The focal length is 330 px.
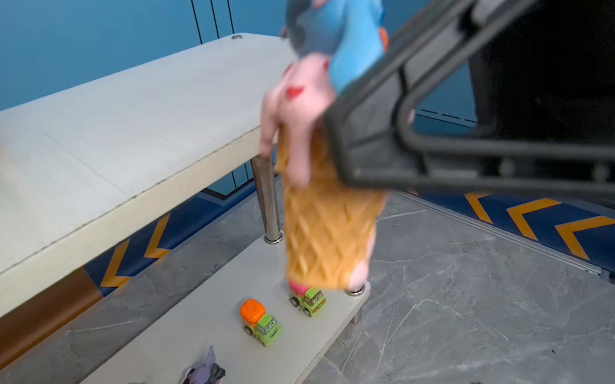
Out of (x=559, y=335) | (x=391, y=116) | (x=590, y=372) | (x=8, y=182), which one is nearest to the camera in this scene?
(x=391, y=116)

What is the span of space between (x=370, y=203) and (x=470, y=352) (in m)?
0.464

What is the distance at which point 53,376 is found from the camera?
17.51 inches

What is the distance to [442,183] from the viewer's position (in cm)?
6.3

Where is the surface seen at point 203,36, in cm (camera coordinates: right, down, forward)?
(-17.9, -25.1, 58.5)

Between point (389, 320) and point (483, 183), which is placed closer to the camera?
point (483, 183)

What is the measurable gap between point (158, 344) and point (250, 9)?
1.835 ft

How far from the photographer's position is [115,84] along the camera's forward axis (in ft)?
0.930

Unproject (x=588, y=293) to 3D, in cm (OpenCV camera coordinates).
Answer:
(43.4, 14.7, 49.5)

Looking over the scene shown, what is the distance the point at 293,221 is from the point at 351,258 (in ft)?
0.055

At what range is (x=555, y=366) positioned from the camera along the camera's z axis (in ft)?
1.357

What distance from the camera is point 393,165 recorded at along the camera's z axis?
6.4cm

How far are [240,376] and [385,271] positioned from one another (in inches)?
11.54

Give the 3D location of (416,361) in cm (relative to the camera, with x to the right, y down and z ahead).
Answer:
(14.8, 21.6, 43.1)

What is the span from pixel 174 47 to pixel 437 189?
58.7 centimetres

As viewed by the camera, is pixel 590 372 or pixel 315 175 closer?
pixel 315 175

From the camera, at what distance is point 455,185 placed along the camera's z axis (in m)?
0.063

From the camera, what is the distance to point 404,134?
0.061 metres

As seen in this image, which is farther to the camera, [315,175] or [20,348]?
[20,348]

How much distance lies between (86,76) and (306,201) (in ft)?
1.697

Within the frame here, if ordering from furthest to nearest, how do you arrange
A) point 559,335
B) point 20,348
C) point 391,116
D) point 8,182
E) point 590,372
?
1. point 20,348
2. point 559,335
3. point 590,372
4. point 8,182
5. point 391,116

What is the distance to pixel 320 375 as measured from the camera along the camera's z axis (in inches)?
16.65

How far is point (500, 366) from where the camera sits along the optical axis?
418 millimetres
